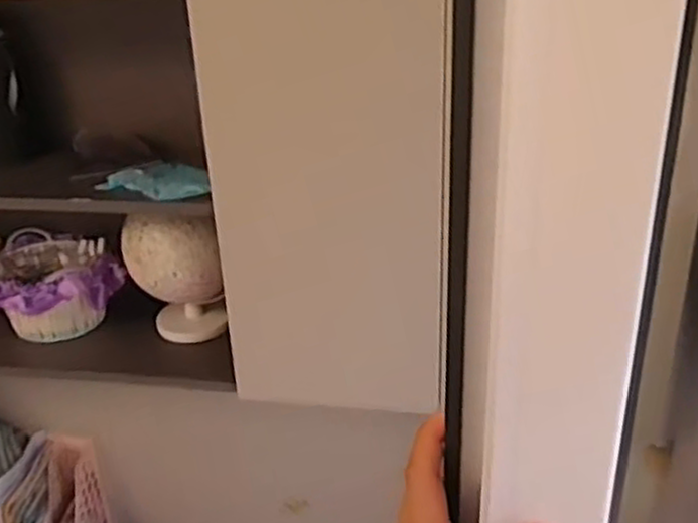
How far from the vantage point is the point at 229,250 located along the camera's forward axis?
41.79 inches

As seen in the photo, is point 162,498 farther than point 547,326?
Yes

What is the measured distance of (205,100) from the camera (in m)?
0.975

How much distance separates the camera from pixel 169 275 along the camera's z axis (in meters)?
1.196

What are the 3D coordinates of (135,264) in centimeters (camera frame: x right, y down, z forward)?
(-33.7, 0.5, 120.5)

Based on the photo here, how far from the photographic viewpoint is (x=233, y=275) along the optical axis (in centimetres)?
107.7

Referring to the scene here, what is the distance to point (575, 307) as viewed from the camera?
0.275 meters

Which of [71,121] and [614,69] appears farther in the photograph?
[71,121]

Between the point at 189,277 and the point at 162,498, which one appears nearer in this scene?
the point at 189,277

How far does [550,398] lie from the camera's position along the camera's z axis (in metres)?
0.296

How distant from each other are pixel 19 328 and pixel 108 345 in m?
0.206

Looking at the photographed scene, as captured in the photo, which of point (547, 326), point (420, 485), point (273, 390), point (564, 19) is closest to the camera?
point (564, 19)

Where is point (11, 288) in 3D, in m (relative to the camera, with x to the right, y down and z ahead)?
(-0.543, 0.044, 1.230)

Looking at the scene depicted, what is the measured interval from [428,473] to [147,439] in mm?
1511

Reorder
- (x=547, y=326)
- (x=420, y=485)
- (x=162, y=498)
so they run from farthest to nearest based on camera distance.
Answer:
(x=162, y=498)
(x=420, y=485)
(x=547, y=326)

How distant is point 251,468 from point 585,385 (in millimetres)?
1783

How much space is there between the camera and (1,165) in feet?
4.067

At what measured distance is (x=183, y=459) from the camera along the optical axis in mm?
1830

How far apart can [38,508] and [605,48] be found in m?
1.602

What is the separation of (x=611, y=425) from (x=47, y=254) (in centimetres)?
125.8

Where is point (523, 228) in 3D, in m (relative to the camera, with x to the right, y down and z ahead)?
(0.062, -0.011, 0.267)

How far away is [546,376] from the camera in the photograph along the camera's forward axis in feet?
0.958

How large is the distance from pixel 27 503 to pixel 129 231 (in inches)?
27.55
